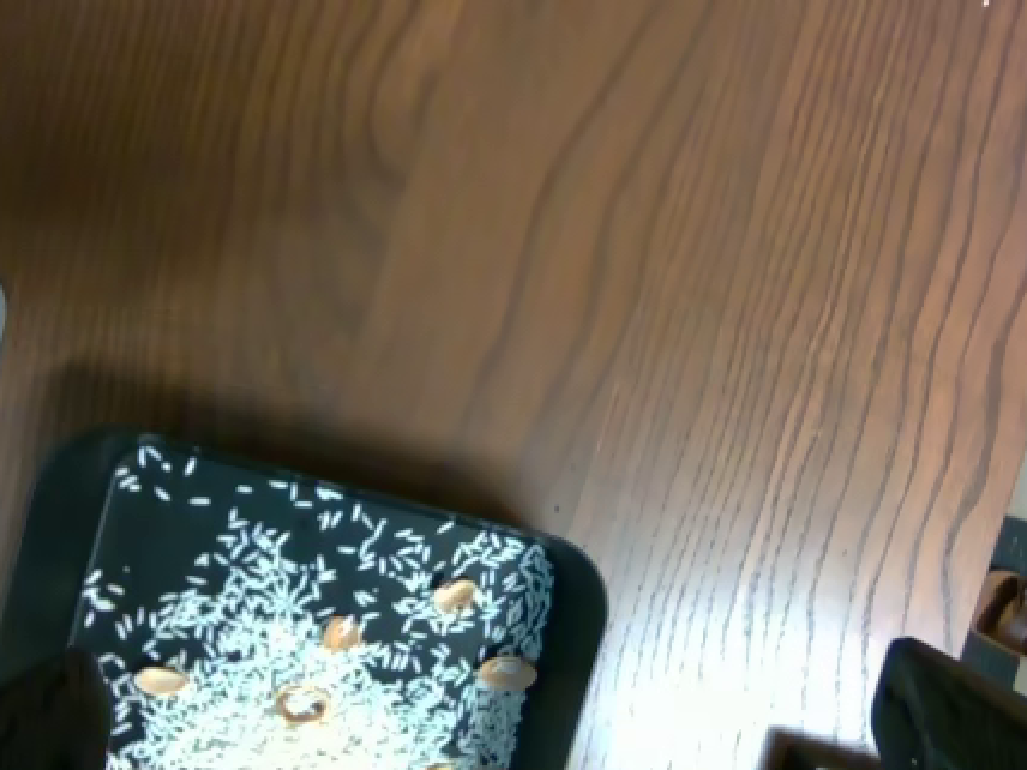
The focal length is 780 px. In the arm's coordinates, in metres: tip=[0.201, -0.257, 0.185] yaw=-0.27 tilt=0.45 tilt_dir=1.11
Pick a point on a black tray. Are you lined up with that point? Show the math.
Black tray: pixel (75, 516)
Going straight down, the gripper lands at: (429, 526)
Offset right in the image ≈ -0.127 m
Offset up in the image ≈ 0.004 m
Image right, in the arm's axes = (cos(yaw), sin(yaw)) = (cos(-0.27), sin(-0.27)) = (0.964, -0.267)
Image up, in the arm's axes = (-sin(yaw), cos(yaw)) = (0.267, 0.964)
Move = offset right × image right + offset up × image up = -0.127 × (0.964, -0.267) + 0.004 × (0.267, 0.964) = (-0.121, 0.038) m
Goal = tip + move = (0.201, -0.257) + (-0.121, 0.038) = (0.080, -0.219) m
Distance to move = √((-0.121)² + 0.038²) = 0.127 m
Lined up (within 0.02 m)? 0.127 ≥ 0.02, so no
